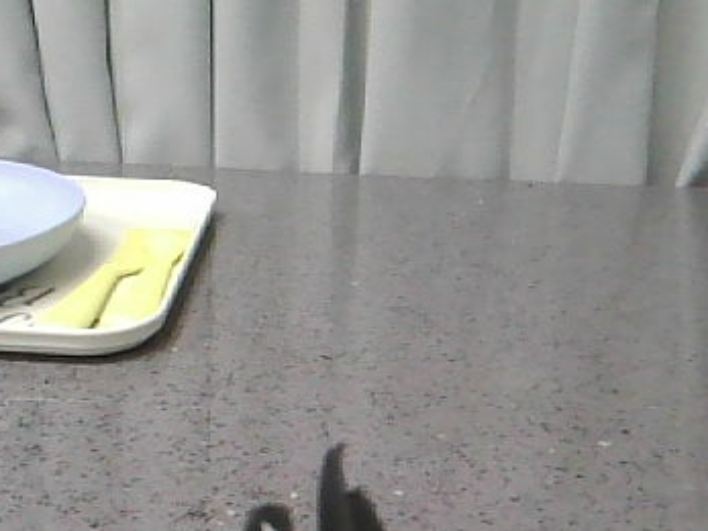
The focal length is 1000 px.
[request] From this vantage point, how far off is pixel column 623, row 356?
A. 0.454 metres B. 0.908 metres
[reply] A
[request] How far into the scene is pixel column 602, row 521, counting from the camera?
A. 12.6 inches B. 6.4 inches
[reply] A
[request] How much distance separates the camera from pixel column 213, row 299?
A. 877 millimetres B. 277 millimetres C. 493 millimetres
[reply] C
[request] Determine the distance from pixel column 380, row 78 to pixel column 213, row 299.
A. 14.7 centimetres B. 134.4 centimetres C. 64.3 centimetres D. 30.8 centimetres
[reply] D
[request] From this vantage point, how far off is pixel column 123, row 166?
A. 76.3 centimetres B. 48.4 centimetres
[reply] A
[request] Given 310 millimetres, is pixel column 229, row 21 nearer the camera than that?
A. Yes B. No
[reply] B
